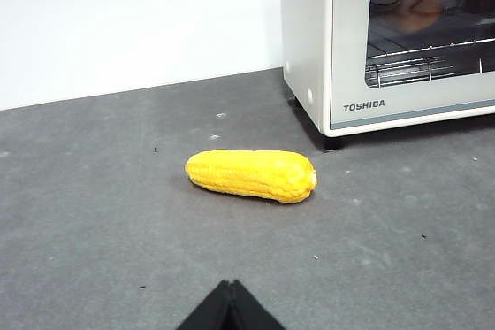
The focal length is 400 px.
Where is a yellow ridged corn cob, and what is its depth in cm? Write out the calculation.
Pixel: (282, 176)
Edge pixels: (248, 195), (254, 150)
Size in pixels = √((254 - 248)² + (195 - 150)²) = 45 px
Real size ≈ 4.1 cm
Distance = focal length · real size / size in pixels = 400 · 4.1 / 45 = 36.4 cm
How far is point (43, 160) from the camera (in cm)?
51.0
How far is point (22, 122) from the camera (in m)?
0.647
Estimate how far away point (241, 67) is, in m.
0.735
